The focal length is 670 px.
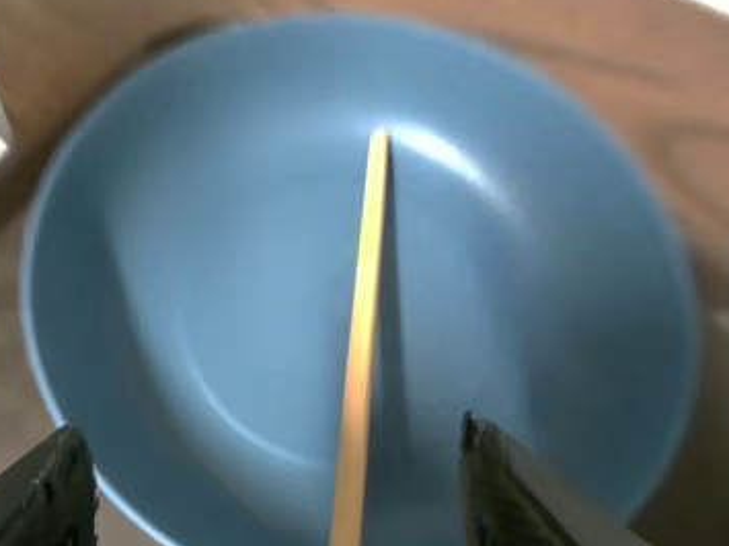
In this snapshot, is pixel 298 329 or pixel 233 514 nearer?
pixel 233 514

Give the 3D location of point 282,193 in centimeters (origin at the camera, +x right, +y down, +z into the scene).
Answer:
(-3.3, -3.2, 26.3)

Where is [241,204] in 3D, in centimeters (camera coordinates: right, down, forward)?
(-4.9, -2.7, 25.7)

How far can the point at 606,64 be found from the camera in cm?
33.9

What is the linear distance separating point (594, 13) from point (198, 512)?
31.0cm

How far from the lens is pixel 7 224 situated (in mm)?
242

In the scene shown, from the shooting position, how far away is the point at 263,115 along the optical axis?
26.1 centimetres

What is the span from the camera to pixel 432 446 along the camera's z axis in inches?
9.00

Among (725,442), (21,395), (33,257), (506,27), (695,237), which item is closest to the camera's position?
(33,257)

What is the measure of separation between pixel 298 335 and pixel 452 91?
0.112 metres

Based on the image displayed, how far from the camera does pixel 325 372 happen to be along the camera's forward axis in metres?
0.235

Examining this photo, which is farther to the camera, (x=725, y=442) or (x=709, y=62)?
(x=709, y=62)

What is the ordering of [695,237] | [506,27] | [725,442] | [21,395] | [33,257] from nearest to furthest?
1. [33,257]
2. [21,395]
3. [725,442]
4. [695,237]
5. [506,27]

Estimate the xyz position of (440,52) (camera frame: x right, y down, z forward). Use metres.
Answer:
(0.028, -0.084, 0.257)

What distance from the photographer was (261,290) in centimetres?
24.5

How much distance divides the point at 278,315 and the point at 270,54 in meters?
0.099

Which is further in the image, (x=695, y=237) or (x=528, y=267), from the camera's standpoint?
(x=695, y=237)

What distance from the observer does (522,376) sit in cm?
24.1

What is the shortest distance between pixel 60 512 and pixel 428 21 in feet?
1.009

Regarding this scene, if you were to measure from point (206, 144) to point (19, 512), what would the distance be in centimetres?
20.2

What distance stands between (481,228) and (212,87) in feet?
0.383

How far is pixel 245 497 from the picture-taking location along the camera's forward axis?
209 millimetres

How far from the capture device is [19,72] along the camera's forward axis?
0.916ft
